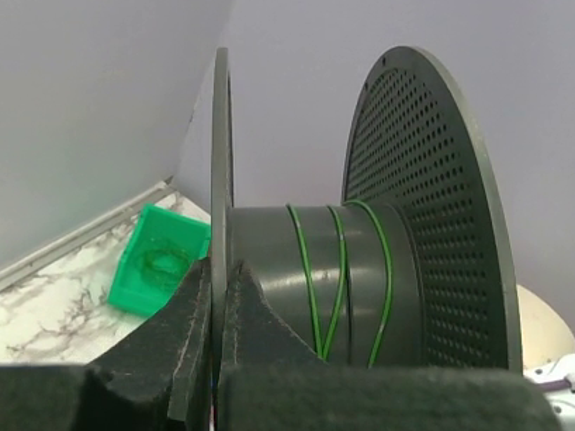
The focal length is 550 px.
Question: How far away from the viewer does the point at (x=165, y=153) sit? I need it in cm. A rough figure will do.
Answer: 104 centimetres

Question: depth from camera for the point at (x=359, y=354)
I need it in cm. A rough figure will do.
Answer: 17 centimetres

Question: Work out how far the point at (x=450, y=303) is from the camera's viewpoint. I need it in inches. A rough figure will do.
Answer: 6 inches

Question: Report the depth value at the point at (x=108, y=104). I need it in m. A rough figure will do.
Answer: 0.78 metres

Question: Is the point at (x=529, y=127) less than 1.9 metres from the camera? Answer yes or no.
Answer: yes

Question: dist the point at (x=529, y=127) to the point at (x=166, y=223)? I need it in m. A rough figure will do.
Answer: 0.57 metres

